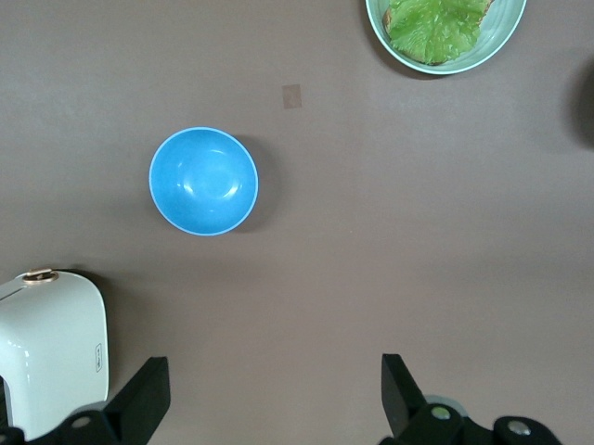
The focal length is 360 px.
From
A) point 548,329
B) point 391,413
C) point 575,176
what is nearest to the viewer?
point 391,413

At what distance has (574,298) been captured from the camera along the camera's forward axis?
1.772ft

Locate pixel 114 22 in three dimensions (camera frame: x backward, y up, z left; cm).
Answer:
(-45.6, 26.1, 23.7)

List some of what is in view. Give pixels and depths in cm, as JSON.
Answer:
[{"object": "white appliance", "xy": [51, 349], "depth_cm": 41.4}]

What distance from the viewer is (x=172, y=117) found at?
0.48m

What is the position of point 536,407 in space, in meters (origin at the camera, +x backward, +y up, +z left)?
(-0.580, -0.295, -0.385)

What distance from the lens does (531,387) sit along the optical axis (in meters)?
0.57

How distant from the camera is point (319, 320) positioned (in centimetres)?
54.4

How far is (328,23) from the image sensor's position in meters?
0.46

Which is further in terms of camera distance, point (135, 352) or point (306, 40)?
point (135, 352)

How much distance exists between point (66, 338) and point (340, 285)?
1.188 feet

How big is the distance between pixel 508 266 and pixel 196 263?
1.508 ft

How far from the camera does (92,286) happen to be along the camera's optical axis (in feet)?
1.66

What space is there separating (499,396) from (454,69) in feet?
1.66

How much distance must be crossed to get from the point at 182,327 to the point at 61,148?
0.30 m

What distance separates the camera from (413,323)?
0.55 m

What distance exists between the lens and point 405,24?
42.8cm

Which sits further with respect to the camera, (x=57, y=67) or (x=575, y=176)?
(x=575, y=176)
